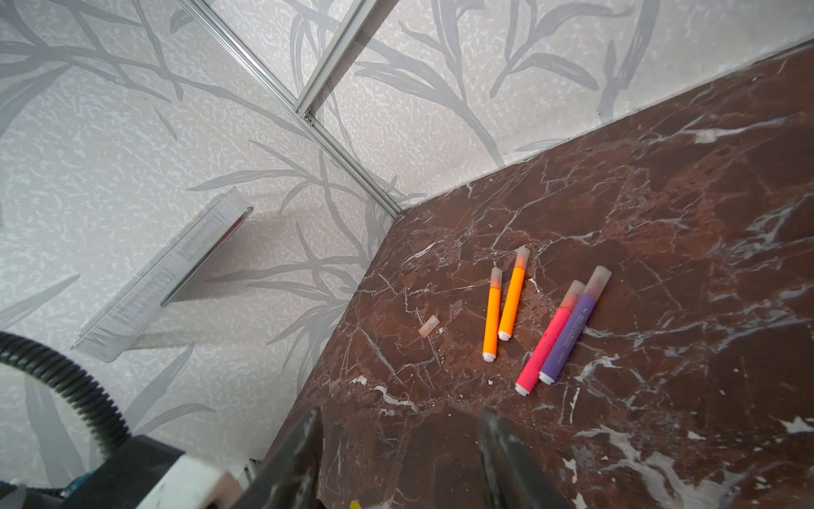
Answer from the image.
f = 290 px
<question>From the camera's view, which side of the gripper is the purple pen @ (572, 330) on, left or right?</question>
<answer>right</answer>
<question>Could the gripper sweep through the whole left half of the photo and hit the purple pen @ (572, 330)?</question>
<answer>no</answer>
